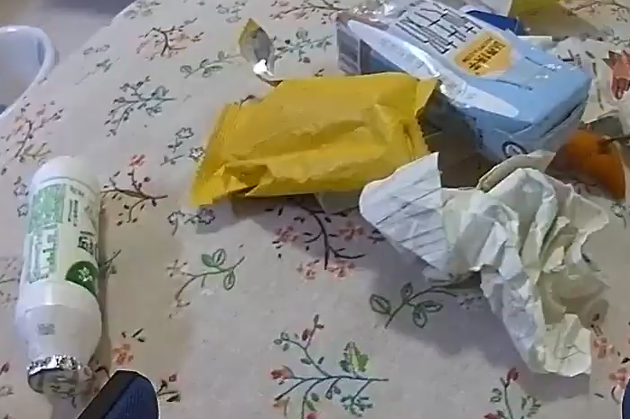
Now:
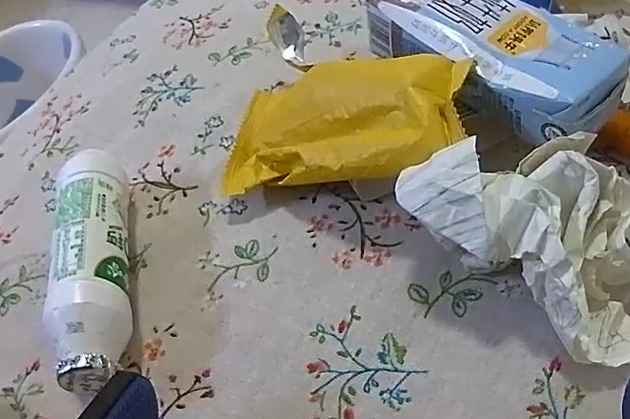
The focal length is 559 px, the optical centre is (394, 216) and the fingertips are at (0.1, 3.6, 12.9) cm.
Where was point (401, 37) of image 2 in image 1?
[369, 55]
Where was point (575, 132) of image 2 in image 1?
[534, 150]
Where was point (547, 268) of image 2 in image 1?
[504, 281]
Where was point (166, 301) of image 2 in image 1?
[135, 306]
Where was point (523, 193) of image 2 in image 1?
[483, 208]
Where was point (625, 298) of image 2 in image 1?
[581, 311]
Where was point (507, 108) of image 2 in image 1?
[470, 127]
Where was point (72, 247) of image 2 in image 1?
[45, 251]
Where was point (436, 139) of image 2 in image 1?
[399, 155]
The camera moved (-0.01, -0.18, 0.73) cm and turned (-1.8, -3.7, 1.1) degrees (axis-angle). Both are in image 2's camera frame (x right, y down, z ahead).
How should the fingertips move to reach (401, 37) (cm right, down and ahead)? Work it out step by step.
Same point in image 1: (369, 55)
Lens distortion: small
Corrected for the turn = (369, 55) rotated by (1.8, 3.7, -1.1) degrees = (402, 36)
Shift in x = 402 - 401 = 1 px, too small to triangulate
Estimated depth ~ 24.5 cm
Right of the camera ~ 0.3 cm
Down from the camera ~ -8.1 cm
Offset = (right, down, depth) - fingertips = (0.3, -8.1, 24.5) - (0.1, 3.6, 12.9) = (0.2, -11.7, 11.6) cm
Would the fingertips close on that exact spot? no
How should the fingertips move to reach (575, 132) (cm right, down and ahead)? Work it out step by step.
Same point in image 1: (534, 150)
Lens distortion: small
Corrected for the turn = (534, 150) rotated by (1.8, 3.7, -1.1) degrees = (572, 128)
Shift in y = 128 - 132 = -4 px, too small to triangulate
Estimated depth ~ 20.0 cm
Right of the camera ~ 6.8 cm
Down from the camera ~ -3.1 cm
Offset = (right, down, depth) - fingertips = (6.8, -3.1, 20.0) - (0.1, 3.6, 12.9) = (6.7, -6.7, 7.1) cm
Would the fingertips close on that exact spot? no
